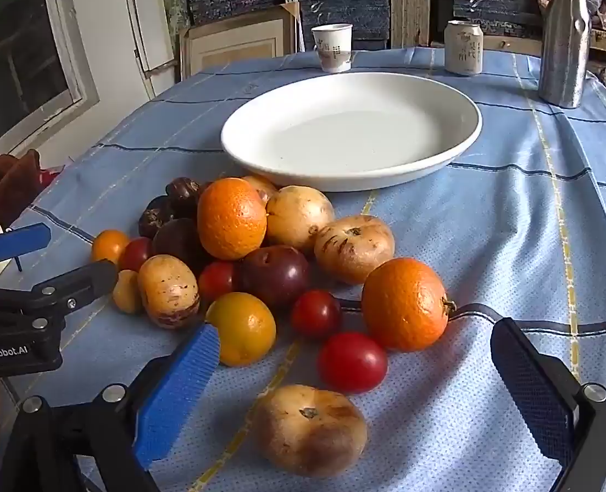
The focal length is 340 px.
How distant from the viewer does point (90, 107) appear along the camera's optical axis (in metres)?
1.170

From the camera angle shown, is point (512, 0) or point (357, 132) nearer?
point (357, 132)

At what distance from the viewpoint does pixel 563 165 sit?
0.243 metres

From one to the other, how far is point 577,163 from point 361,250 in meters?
0.241

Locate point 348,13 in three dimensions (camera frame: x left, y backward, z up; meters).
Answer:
(-0.155, -1.167, 0.972)

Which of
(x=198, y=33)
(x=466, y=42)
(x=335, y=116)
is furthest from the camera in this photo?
(x=198, y=33)

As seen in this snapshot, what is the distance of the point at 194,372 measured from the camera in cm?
9.4

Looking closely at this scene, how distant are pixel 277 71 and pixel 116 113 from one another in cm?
108.5

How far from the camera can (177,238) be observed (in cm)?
21.6

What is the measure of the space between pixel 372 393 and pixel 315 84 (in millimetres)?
373

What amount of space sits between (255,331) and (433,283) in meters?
0.087

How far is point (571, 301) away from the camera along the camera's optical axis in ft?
0.491

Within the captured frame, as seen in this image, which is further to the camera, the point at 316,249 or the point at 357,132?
the point at 357,132

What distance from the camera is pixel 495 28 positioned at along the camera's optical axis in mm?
951

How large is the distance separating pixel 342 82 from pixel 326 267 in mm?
308

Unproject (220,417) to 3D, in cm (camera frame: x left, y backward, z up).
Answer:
(4.3, -14.9, -8.4)

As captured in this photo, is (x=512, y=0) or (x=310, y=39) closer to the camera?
(x=512, y=0)

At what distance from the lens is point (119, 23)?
1.120 metres

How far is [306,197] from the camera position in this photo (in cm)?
20.7

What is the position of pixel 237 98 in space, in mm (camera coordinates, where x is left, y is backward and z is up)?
(115, -515, 239)

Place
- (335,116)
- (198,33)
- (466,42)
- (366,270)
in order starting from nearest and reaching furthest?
1. (366,270)
2. (335,116)
3. (466,42)
4. (198,33)

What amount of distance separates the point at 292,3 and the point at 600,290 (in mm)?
1477

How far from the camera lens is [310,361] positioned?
166 mm
